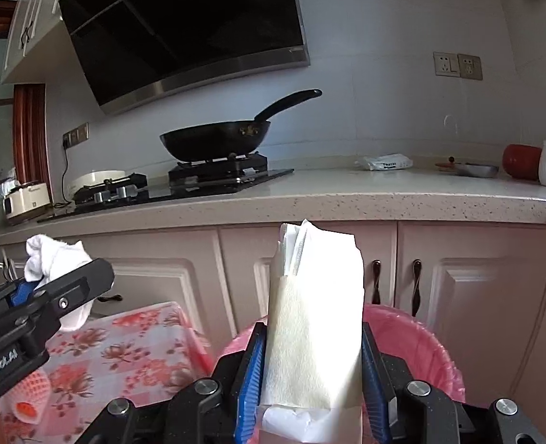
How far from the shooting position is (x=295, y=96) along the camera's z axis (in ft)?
1.789

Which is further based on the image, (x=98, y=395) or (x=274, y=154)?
(x=274, y=154)

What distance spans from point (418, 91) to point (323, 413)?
0.997m

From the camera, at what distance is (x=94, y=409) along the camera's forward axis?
0.277 m

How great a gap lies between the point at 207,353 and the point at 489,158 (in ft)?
3.372

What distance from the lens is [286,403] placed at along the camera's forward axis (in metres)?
0.089

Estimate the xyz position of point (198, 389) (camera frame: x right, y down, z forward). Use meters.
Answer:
(-0.022, 0.046, 0.072)

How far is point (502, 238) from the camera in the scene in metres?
0.354

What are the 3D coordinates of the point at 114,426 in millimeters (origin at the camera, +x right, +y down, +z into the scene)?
(-44, 50, 55)

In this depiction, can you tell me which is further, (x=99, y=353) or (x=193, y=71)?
(x=193, y=71)

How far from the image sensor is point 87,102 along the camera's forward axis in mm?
1229

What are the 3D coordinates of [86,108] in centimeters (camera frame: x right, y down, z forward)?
(-98.3, -61.3, 123.8)

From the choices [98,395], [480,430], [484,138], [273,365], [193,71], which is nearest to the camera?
[480,430]

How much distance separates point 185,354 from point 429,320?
0.402 metres

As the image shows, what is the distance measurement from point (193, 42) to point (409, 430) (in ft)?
3.534

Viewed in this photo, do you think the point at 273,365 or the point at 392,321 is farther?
the point at 392,321

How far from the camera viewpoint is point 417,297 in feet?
1.375

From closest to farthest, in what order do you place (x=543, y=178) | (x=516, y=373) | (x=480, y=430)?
(x=480, y=430)
(x=516, y=373)
(x=543, y=178)

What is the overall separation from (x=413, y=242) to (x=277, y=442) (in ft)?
1.265

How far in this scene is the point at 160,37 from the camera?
0.836 meters

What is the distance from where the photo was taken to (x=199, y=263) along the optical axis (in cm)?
53.1

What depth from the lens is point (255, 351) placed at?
0.096 m

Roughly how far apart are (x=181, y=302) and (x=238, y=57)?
0.766 m
